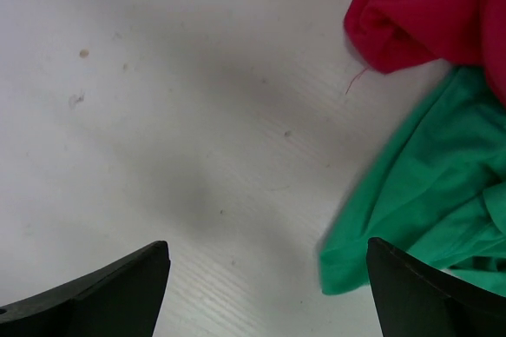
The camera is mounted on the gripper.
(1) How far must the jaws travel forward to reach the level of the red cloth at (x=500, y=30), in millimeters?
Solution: 103 mm
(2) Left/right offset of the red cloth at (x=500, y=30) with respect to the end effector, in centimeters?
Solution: 12.2 cm right
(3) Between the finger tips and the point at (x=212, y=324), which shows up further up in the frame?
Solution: the finger tips
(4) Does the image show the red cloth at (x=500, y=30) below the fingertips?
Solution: no
